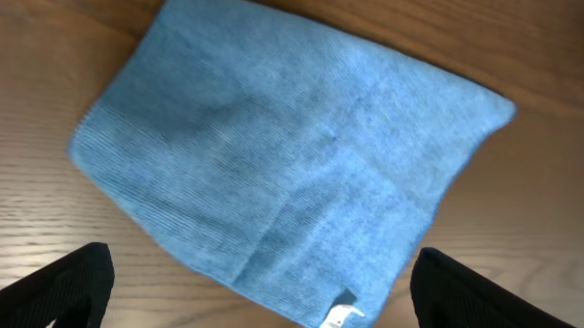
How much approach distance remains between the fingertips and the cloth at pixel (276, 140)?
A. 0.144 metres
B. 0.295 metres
A. 0.144 metres
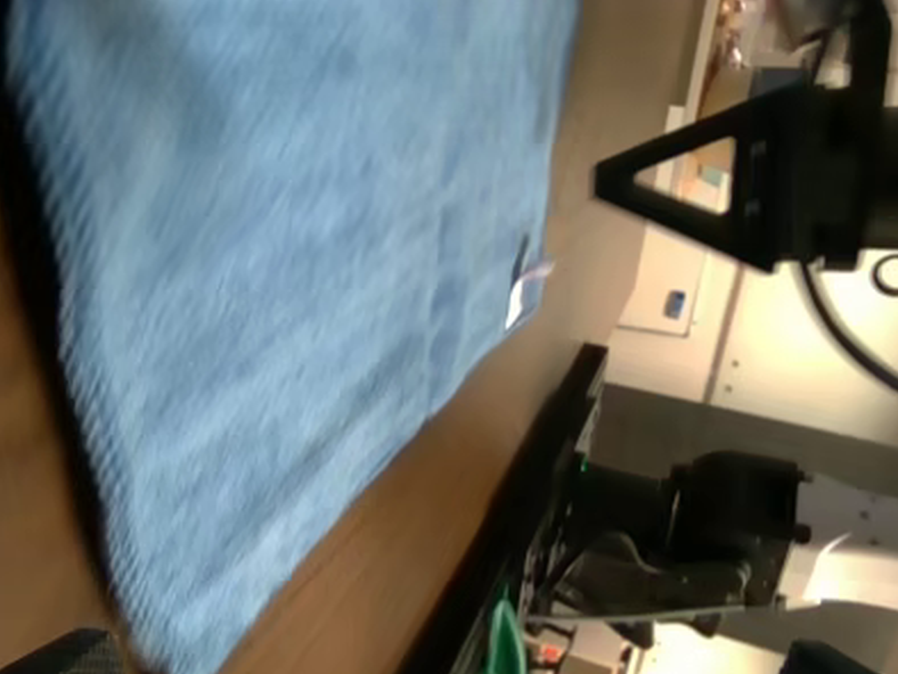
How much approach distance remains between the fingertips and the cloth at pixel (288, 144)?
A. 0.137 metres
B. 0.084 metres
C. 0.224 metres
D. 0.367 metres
B. 0.084 metres
